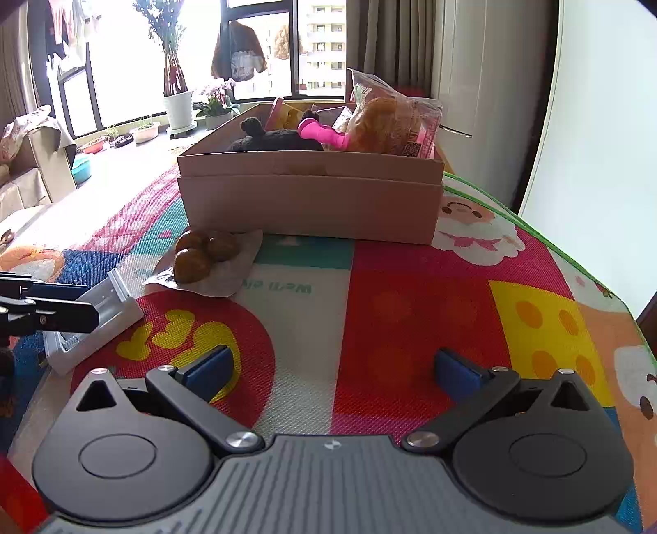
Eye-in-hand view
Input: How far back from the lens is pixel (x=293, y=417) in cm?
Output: I'd say 12.9cm.
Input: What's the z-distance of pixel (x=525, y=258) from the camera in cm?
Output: It's roughly 22.4cm from the lens.
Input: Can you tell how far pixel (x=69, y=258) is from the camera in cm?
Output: Roughly 22.2cm from the viewpoint.
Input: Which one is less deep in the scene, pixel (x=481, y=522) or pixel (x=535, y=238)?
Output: It looks like pixel (x=481, y=522) is nearer.
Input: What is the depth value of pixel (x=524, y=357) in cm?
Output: Roughly 15.1cm from the viewpoint.
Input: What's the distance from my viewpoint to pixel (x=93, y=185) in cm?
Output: The depth is 35.5cm.
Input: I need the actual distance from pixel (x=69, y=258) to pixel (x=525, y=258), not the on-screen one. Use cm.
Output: Somewhere around 42.5cm.
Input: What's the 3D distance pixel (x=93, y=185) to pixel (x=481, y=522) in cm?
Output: They're about 54.4cm apart.
